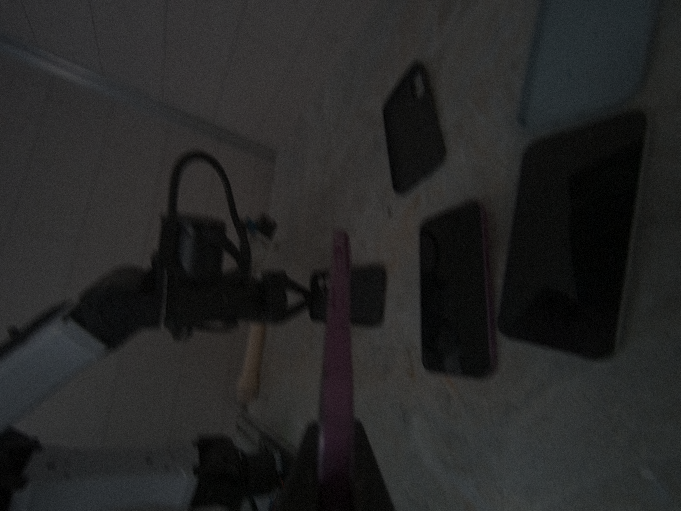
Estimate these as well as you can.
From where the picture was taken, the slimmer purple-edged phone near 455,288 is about 10.5 in away.
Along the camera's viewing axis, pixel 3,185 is 23.5 in out.
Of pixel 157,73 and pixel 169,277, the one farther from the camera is pixel 157,73.
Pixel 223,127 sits 34.2 in from the camera.
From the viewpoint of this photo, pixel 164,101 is 31.1 in away.
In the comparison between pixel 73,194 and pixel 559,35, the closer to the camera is pixel 559,35.
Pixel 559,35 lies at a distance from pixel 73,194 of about 35.5 in.
